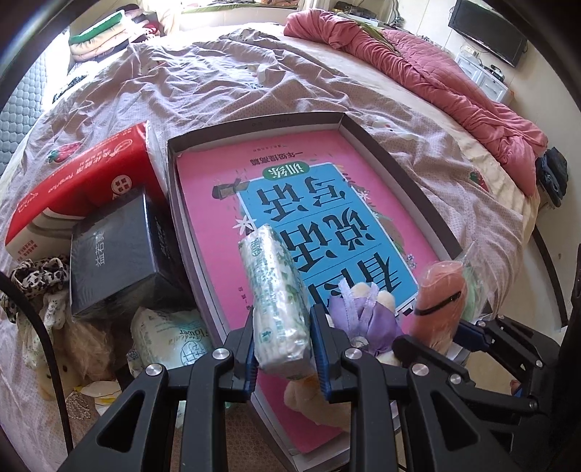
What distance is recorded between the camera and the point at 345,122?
0.250 m

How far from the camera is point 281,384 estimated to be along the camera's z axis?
0.424 ft

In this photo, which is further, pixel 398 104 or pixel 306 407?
pixel 398 104

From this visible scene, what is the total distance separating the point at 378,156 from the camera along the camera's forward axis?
0.230 meters

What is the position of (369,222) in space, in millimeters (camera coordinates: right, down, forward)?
(78, -31, 203)

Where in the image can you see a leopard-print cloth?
(32, 279)

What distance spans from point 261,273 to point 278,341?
0.104 feet

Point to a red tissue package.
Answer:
[80, 181]

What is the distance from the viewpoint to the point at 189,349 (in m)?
0.112

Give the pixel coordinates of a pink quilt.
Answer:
(435, 73)

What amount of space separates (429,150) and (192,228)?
350mm

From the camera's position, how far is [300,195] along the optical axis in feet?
0.670

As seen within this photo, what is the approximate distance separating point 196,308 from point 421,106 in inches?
26.62

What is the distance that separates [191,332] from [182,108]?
13.38 inches

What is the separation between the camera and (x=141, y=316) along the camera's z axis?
0.112 m

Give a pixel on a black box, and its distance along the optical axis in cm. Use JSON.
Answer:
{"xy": [120, 254], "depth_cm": 10.2}

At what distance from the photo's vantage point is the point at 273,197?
19.9 centimetres

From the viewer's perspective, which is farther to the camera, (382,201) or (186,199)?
(382,201)

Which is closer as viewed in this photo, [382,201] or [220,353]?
[220,353]

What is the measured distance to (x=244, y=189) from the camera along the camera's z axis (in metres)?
0.197

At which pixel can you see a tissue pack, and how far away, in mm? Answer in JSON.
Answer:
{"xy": [274, 301], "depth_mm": 88}

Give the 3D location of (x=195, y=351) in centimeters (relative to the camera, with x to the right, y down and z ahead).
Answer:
(-5.4, 5.7, 11.4)
